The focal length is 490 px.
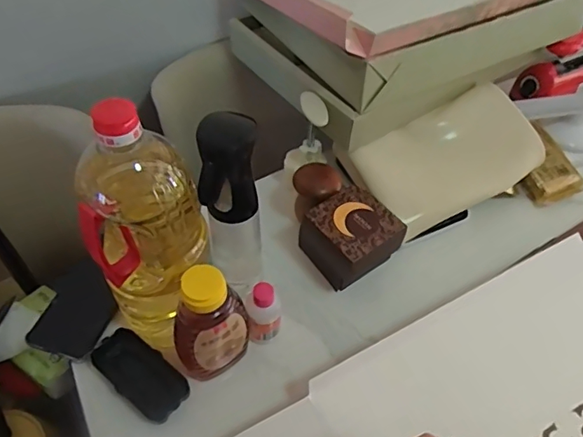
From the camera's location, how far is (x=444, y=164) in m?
0.659

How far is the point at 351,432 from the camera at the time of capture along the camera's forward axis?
0.473 meters

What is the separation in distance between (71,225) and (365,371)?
0.571 m

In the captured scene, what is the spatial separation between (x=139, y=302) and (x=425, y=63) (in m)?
0.437

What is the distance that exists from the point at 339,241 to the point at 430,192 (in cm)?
17.6

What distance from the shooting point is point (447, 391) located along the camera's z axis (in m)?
0.499

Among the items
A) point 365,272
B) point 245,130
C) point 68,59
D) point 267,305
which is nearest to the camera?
point 245,130

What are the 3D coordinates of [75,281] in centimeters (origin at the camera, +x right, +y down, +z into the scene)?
(-32.1, 9.3, 72.4)

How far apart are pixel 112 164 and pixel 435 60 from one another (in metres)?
0.407

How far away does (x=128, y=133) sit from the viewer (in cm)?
37.4

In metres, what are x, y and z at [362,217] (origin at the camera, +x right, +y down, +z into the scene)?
(0.082, -0.001, 0.562)

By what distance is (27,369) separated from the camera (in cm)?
63.5

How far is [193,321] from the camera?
45.3cm

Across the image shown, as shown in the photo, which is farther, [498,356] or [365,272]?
[365,272]

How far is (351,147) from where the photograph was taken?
63.7 cm

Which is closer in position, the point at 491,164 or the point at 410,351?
the point at 410,351

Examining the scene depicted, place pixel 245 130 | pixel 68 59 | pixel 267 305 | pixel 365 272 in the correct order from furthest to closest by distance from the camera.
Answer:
pixel 68 59 → pixel 365 272 → pixel 267 305 → pixel 245 130

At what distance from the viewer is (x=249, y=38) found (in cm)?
73.4

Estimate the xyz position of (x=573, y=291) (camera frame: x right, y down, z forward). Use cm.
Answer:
(32.6, 8.4, 56.5)

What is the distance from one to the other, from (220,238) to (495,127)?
15.62 inches

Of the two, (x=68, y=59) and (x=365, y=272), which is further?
(x=68, y=59)

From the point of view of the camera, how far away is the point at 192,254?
1.561 ft

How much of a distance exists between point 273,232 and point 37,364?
0.354 m
